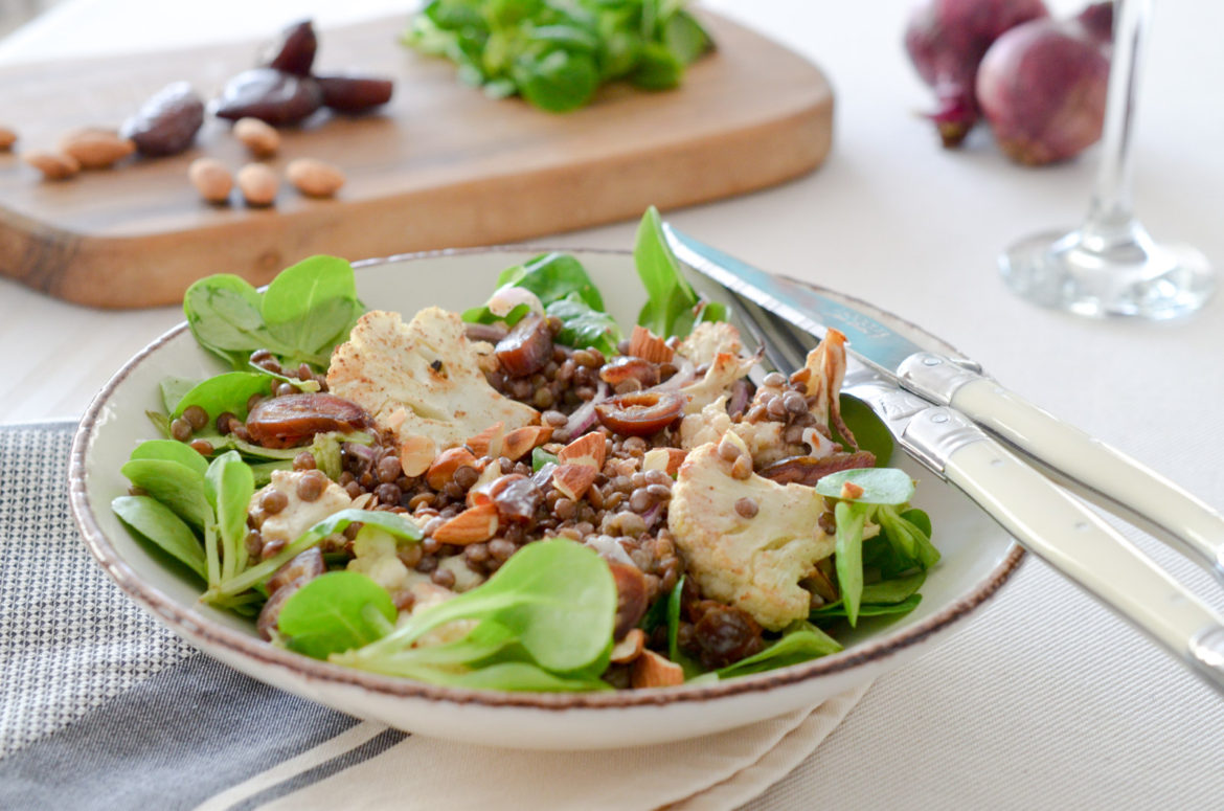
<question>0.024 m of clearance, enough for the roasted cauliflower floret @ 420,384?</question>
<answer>No.</answer>
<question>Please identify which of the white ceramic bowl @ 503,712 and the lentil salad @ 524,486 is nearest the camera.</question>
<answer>white ceramic bowl</answer>
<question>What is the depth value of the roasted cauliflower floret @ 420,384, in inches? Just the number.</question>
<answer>19.1</answer>
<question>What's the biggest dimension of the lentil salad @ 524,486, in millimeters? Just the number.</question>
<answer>194</answer>
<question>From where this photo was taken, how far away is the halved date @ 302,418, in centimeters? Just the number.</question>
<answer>46.7</answer>
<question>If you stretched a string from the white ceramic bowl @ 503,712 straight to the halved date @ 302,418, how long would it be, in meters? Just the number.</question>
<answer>0.130</answer>
